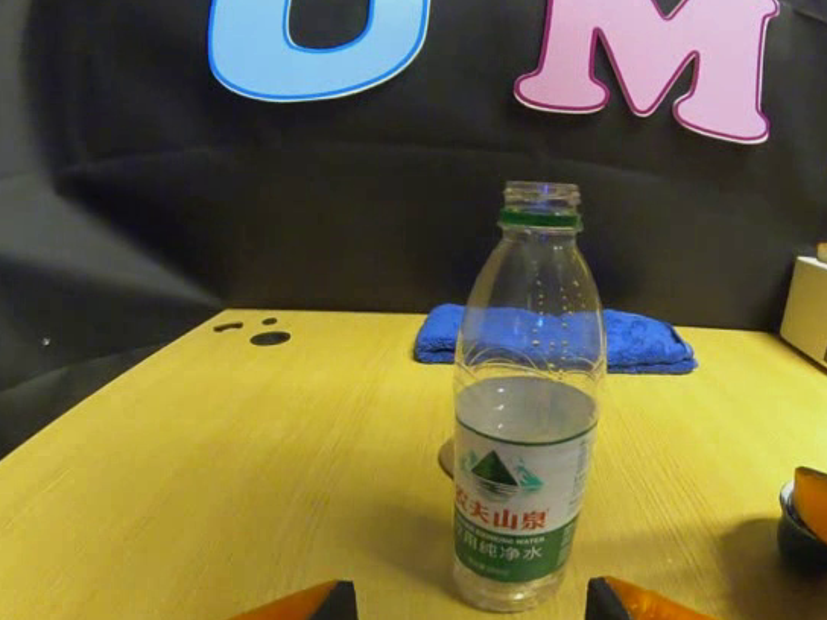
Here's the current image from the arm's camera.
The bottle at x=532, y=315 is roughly 5.6 cm across.
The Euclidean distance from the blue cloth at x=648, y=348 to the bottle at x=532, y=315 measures 41.2 cm.
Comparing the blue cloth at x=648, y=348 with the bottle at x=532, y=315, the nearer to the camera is the bottle.
